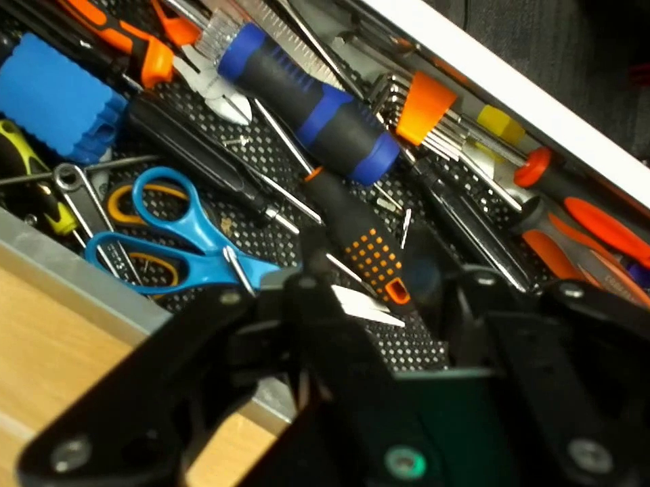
**Question:** Give the depth of pixel [588, 137] relative to the camera. [centimeters]
**Answer:** Somewhere near 28.1 cm.

**Question:** How far away from the viewer does pixel [491, 341] sit (centimeters)?
**Answer:** The camera is 10.3 cm from pixel [491, 341].

**Question:** How far from pixel [294, 63] is pixel [398, 206] (centimeters)?
**Answer:** That's roughly 11.0 cm.

**Question:** In this picture, how far from the camera is pixel [394, 257] (centimeters)?
**Answer:** About 30.4 cm.

**Question:** Checking: how far is pixel [510, 178] from my camera right now (centimeters)?
**Answer:** Roughly 31.7 cm from the viewpoint.

**Question:** If I'm looking through this camera, how far away is pixel [407, 364] (centimeters)?
**Answer:** Somewhere near 32.3 cm.

**Question:** What's the camera's distance to pixel [398, 206] (centimeters)?
**Answer:** 32.0 cm from the camera.

**Question:** How far is pixel [294, 63] from me, looking through this camera (centimeters)?
**Answer:** I'd estimate 28.1 cm.

